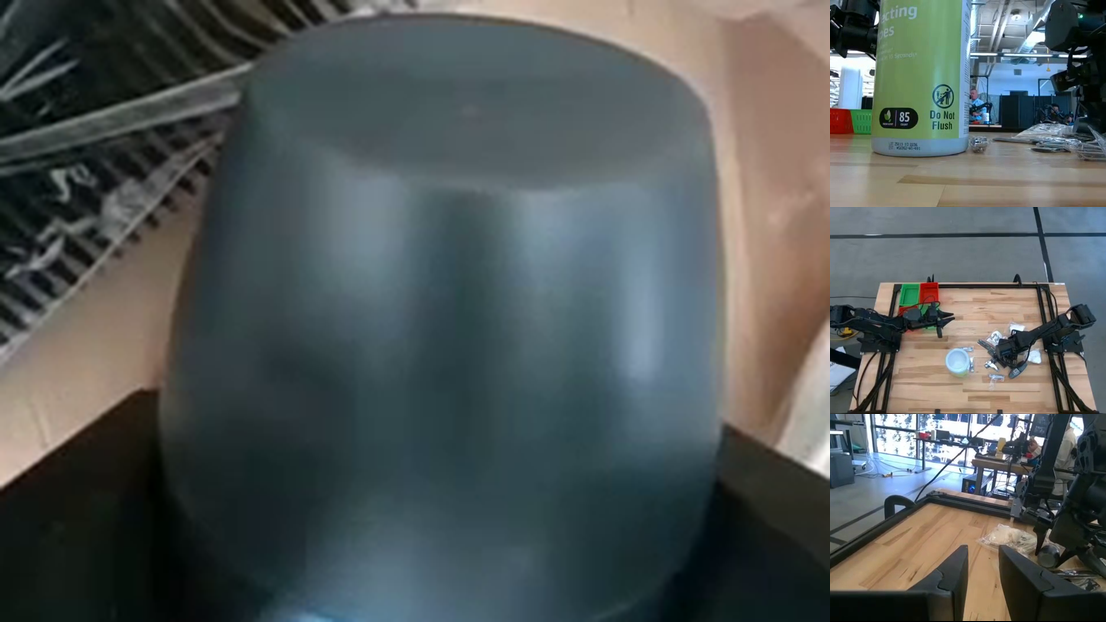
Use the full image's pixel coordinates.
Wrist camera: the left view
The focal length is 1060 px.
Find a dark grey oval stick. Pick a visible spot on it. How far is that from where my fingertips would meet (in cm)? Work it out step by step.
Where the fingertips would meet: at (402, 433), depth ≈ 10.9 cm
Dark grey oval stick: at (436, 365), depth ≈ 6.7 cm
Ahead = object depth - fingertip depth = 6.7 - 10.9 = -4.2 cm
Right of the fingertips ≈ -0.2 cm
Down from the fingertips ≈ -1.1 cm
Distance = √(ahead² + right² + down²) = √((-4.2)² + (-0.2)² + (-1.1)²) = 4.3 cm
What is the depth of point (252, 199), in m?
0.072
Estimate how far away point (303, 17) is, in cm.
9.4
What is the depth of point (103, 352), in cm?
10.5
